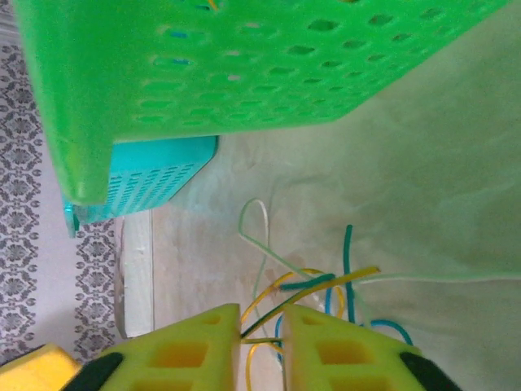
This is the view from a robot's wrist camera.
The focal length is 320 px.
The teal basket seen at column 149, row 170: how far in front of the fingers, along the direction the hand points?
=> 0.147 meters or so.
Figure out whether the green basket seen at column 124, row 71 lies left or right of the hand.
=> Left!
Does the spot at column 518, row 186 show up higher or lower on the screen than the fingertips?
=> In the photo, the spot at column 518, row 186 appears higher than the fingertips.
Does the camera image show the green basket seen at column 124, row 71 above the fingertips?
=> Yes.
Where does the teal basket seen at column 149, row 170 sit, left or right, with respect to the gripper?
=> Going by the photo, left.
